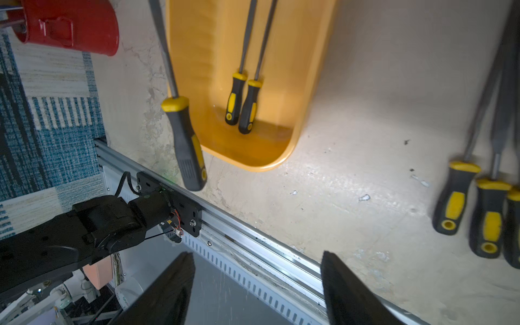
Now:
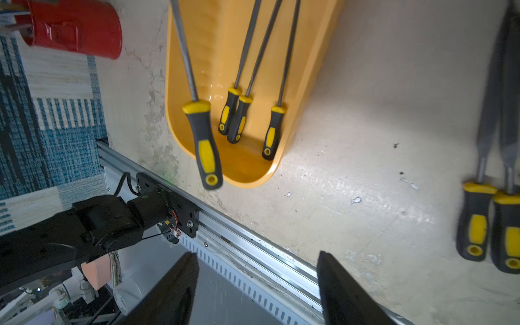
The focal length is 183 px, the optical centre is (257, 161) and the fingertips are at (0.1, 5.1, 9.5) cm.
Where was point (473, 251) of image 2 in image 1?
[487, 248]
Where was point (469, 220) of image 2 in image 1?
[483, 217]
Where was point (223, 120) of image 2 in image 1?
[230, 109]
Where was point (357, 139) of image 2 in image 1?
[365, 136]
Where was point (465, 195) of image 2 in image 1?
[479, 192]
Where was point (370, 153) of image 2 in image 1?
[379, 150]
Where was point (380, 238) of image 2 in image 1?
[389, 236]
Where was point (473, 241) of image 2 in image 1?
[487, 238]
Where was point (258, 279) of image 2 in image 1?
[263, 277]
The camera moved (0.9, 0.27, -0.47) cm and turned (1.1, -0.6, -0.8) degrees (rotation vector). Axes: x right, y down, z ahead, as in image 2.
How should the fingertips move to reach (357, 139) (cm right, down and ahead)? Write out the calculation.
Same point in image 1: (365, 136)
Lens distortion: small
Without the rotation = (365, 136) rotated by (-1.1, 0.6, 0.8) degrees = (368, 141)
Shift in x = 368 - 357 = 11 px
Pixels from centre = 368 - 257 = 111 px
Depth = (focal length * move right - pixels from centre * move ahead) / shift = (183 * 0.9 - 111 * (-0.47)) / 11 = (164.7 - (-52.17)) / 11 = 216.87 / 11 = 19.7 cm
Right of the camera ≈ 10.8 cm
Down from the camera ≈ -2.2 cm
From the fingertips = (right, down, depth) - fingertips = (10.8, -2.2, 19.7) - (0.1, 5.1, 9.5) = (10.7, -7.3, 10.2) cm
Between the fingers? no
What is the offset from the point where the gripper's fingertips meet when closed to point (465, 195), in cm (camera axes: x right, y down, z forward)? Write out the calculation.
Same point in image 1: (479, 192)
Lens distortion: small
Without the rotation = (479, 192) rotated by (-1.1, 0.6, 0.8) degrees = (484, 199)
Shift in x = 484 - 465 = 19 px
Pixels from centre = 484 - 257 = 227 px
Depth = (focal length * move right - pixels from centre * move ahead) / shift = (183 * 0.9 - 227 * (-0.47)) / 19 = (164.7 - (-106.69)) / 19 = 271.39 / 19 = 14.3 cm
Right of the camera ≈ 16.4 cm
Down from the camera ≈ 2.5 cm
From the fingertips = (right, down, depth) - fingertips = (16.4, 2.5, 14.3) - (0.1, 5.1, 9.5) = (16.3, -2.6, 4.8) cm
Between the fingers? no
